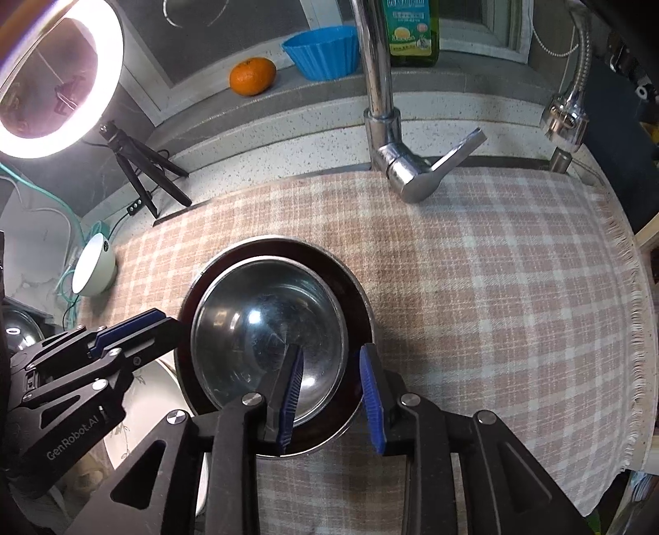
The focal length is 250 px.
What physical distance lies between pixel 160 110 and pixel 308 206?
45.1 cm

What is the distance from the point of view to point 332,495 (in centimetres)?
16.5

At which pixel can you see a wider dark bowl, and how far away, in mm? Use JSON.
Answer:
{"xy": [358, 296], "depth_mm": 144}

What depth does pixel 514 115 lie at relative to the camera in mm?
269

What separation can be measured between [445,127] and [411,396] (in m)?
0.392

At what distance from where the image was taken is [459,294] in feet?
0.657

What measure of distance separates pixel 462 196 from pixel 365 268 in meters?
0.131

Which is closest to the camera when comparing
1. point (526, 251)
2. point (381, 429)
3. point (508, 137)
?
point (381, 429)

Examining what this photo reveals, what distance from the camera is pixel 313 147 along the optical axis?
34.1cm

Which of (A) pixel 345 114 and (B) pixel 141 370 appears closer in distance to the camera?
(B) pixel 141 370

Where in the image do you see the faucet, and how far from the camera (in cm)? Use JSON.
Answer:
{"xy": [395, 161], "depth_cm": 21.3}

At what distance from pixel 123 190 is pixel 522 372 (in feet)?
2.401

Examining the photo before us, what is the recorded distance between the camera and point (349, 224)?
0.243 metres

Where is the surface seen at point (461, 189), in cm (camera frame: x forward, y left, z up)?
(23.1, -13.9, 10.3)

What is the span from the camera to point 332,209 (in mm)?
255

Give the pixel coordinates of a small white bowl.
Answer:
[93, 268]

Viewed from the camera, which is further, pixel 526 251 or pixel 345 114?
pixel 345 114

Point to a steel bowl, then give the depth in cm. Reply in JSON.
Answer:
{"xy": [268, 329], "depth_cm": 17.8}

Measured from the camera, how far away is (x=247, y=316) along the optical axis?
178 mm

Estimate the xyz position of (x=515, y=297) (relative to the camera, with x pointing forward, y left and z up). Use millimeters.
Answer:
(187, -167, -11)

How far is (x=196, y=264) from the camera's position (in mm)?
270
